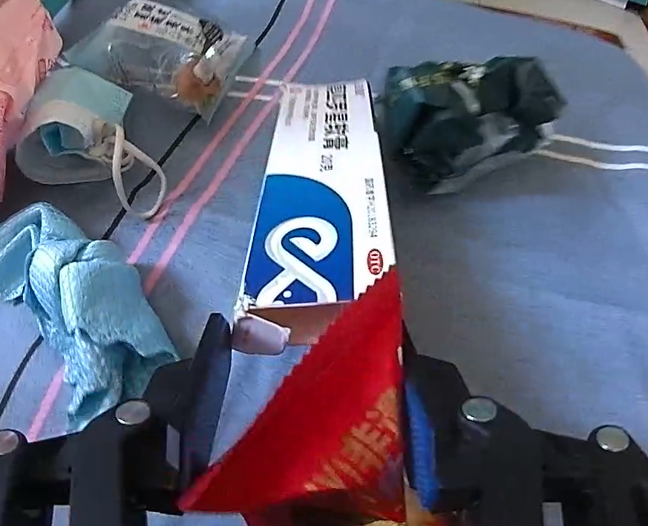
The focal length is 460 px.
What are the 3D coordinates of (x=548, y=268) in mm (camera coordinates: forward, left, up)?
(165, -88, -4)

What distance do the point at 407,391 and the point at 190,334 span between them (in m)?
0.097

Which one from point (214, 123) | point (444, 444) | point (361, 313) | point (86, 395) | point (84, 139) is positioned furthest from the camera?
point (214, 123)

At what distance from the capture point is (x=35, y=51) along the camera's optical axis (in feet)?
0.562

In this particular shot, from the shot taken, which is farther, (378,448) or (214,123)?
(214,123)

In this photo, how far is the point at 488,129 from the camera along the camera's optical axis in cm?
15.8

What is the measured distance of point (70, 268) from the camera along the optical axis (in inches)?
5.51

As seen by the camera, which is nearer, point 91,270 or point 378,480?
point 378,480

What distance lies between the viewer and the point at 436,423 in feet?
0.258

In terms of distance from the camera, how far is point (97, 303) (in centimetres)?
13.8

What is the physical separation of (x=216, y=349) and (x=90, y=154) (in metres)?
0.129

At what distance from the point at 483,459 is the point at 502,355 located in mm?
88

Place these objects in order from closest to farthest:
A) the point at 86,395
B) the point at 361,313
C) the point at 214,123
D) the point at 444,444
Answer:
the point at 444,444, the point at 361,313, the point at 86,395, the point at 214,123

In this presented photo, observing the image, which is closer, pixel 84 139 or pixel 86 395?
pixel 86 395

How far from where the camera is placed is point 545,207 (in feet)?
0.590

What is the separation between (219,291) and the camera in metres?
0.171

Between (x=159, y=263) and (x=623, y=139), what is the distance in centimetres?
23.3

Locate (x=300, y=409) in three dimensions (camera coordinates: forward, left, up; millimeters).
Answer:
(87, 4, -29)

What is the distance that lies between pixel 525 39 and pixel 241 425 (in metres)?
0.261

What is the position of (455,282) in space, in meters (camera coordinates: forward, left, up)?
(0.166, -0.049, -0.008)

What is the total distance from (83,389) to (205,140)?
5.29 inches

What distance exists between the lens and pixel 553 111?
162 millimetres

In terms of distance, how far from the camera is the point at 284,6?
27.0 centimetres
